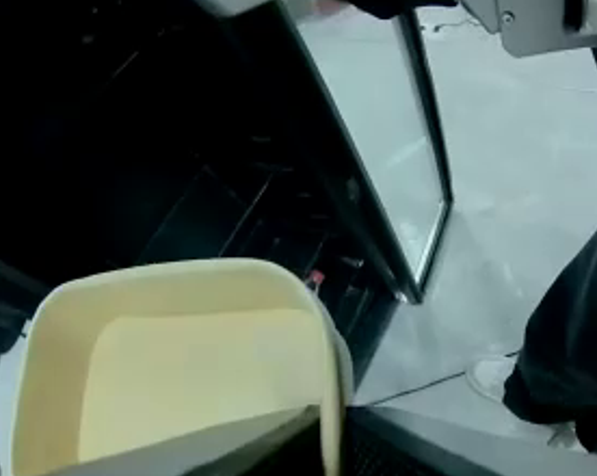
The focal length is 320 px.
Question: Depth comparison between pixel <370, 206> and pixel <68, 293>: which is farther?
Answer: pixel <370, 206>

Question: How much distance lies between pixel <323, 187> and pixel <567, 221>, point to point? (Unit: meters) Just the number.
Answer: 0.822

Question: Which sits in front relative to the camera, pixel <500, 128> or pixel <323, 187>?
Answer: pixel <323, 187>

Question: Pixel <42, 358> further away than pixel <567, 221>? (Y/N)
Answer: N

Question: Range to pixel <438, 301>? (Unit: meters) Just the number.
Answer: 0.888

